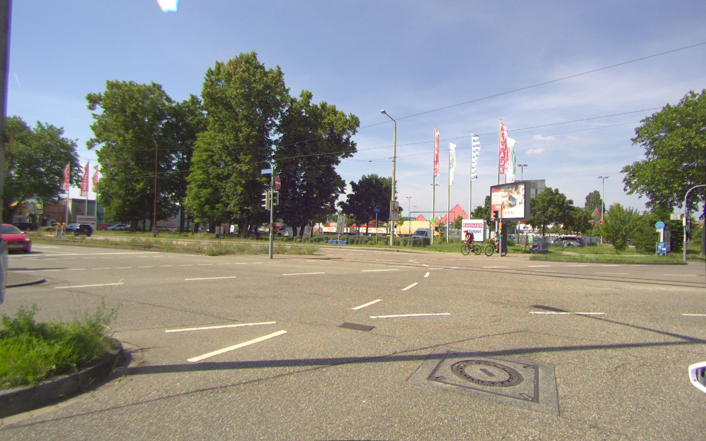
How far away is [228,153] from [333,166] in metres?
13.4

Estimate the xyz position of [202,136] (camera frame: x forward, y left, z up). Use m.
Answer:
(46.39, 19.60, 10.61)

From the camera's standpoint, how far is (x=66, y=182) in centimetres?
6425

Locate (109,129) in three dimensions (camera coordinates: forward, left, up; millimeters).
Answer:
(49971, 34046, 12494)

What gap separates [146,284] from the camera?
892cm

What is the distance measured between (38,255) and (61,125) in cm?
7981

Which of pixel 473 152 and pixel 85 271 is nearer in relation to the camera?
pixel 85 271

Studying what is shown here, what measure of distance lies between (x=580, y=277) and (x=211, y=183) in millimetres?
44129

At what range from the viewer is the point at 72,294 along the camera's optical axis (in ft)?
25.1

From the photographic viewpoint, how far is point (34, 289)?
324 inches

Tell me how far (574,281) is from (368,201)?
139 ft

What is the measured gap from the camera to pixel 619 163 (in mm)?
31962

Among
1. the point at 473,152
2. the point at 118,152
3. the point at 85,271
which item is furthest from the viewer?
the point at 118,152

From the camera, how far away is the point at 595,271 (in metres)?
14.2

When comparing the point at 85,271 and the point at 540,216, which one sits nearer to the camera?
the point at 85,271

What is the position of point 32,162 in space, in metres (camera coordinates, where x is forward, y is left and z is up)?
(68.60, 61.23, 10.98)

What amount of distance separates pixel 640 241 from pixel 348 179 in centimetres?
3595

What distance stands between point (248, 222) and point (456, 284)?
41.5 m

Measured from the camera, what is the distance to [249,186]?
43947 millimetres

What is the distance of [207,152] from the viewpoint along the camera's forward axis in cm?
4555

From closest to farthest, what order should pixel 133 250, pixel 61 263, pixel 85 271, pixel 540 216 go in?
pixel 85 271
pixel 61 263
pixel 133 250
pixel 540 216

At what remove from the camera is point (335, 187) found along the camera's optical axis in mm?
50457

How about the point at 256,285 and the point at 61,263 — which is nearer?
the point at 256,285
